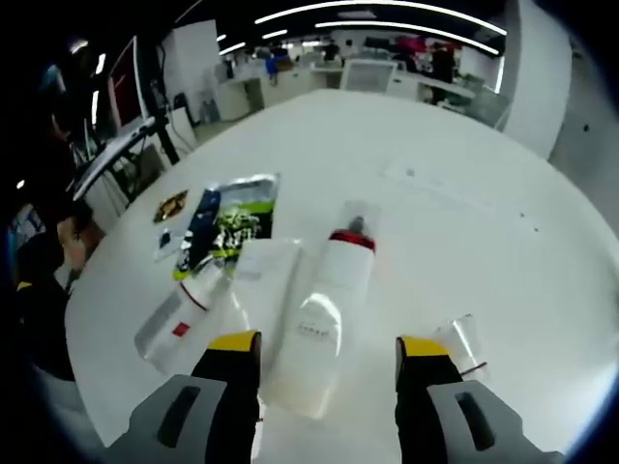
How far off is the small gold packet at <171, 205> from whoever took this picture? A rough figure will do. About 0.26 m
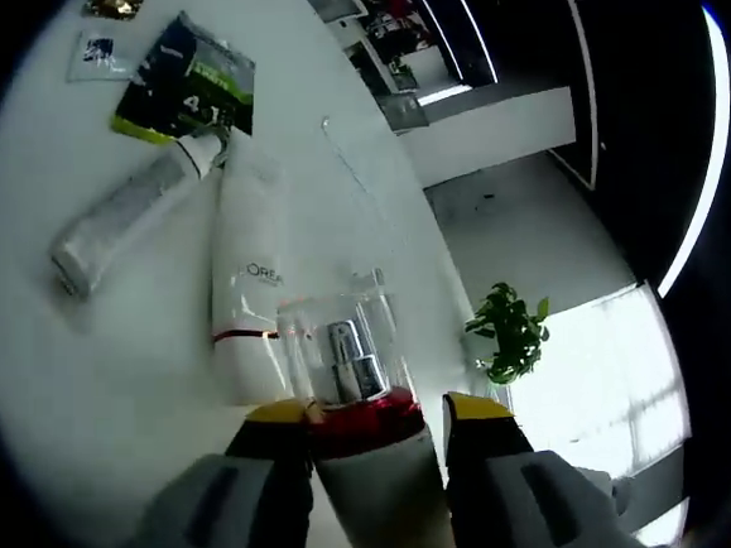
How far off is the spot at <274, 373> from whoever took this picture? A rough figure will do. About 0.12 m
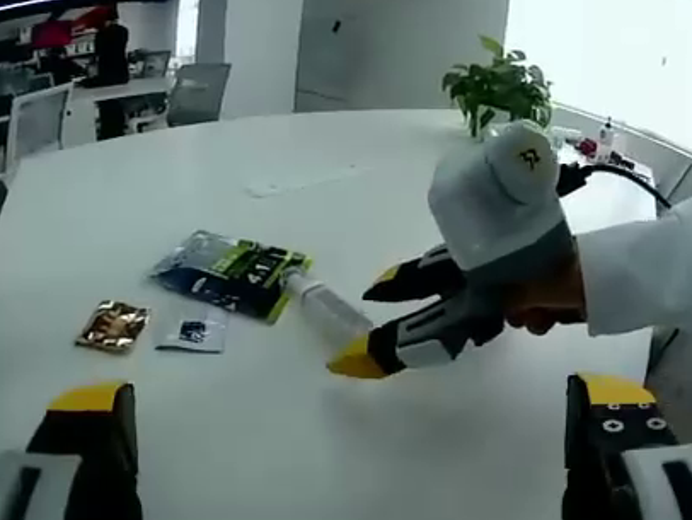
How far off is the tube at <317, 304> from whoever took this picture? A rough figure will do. About 0.31 m
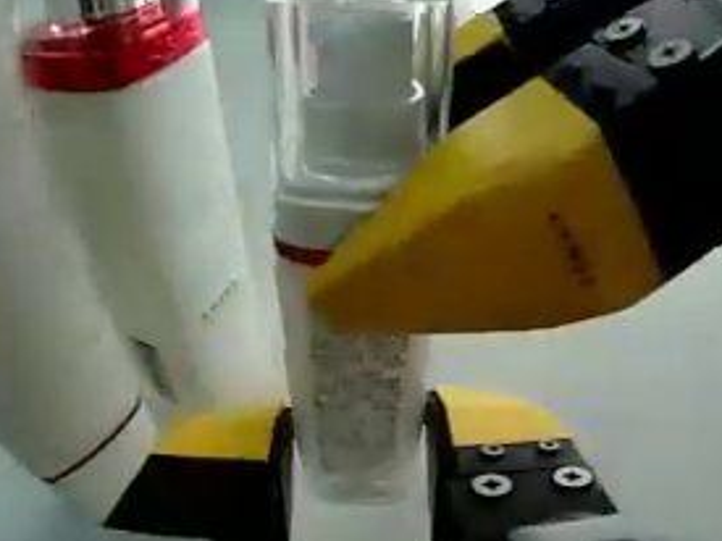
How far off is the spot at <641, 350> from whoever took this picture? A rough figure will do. About 0.19 m
